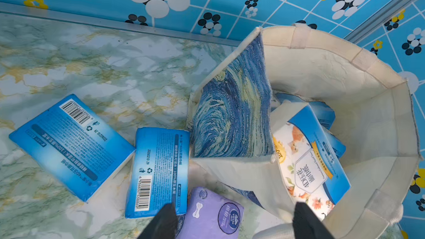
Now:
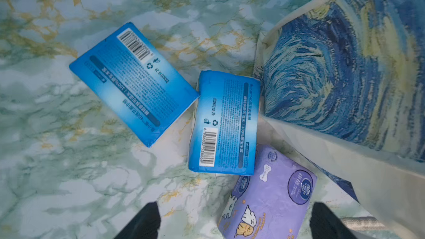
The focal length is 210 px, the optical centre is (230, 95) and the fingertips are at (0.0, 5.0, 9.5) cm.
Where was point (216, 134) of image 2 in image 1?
[151, 180]
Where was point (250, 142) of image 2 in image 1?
[182, 184]
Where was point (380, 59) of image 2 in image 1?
[248, 101]
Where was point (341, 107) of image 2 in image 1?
[236, 136]
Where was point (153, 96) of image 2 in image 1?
[91, 154]
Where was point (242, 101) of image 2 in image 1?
[173, 149]
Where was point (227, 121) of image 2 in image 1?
[161, 168]
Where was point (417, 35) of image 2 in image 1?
[257, 85]
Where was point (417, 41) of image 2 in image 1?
[258, 88]
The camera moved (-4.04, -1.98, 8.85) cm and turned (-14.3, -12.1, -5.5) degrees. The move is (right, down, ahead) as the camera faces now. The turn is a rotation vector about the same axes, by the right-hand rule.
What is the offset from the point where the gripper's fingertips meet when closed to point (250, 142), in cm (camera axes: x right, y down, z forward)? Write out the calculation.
Same point in image 1: (182, 184)
Lens distortion: small
Without the rotation = (182, 184) rotated by (14.3, 12.1, 5.5) degrees = (224, 123)
Parallax in x = 224 - 250 = -26 px
Pixels from centre = 224 - 230 = -6 px
Depth = (focal length · move right - pixels from centre · move ahead) / parallax = (210 · (-4.04) - (-6) · 8.85) / (-26) = (-848.4 - (-53.1)) / (-26) = -795.3 / (-26) = 30.6 cm
Right of the camera ≈ 2.9 cm
Down from the camera ≈ 6.4 cm
Offset = (right, down, depth) - fingertips = (2.9, 6.4, 30.6) - (0.0, 5.0, 9.5) = (2.9, 1.4, 21.1) cm
Is that point where the fingertips would close? no
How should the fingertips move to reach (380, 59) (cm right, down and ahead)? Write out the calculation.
Same point in image 1: (248, 101)
Lens distortion: small
Without the rotation = (248, 101) rotated by (14.3, 12.1, 5.5) degrees = (297, 51)
Parallax in x = 297 - 380 = -83 px
Pixels from centre = 297 - 230 = 67 px
Depth = (focal length · move right - pixels from centre · move ahead) / parallax = (210 · (-4.04) - 67 · 8.85) / (-83) = (-848.4 - 592.95) / (-83) = -1441.35 / (-83) = 17.4 cm
Right of the camera ≈ 12.4 cm
Down from the camera ≈ -2.8 cm
Offset = (right, down, depth) - fingertips = (12.4, -2.8, 17.4) - (0.0, 5.0, 9.5) = (12.4, -7.8, 7.9) cm
Is that point where the fingertips would close? no
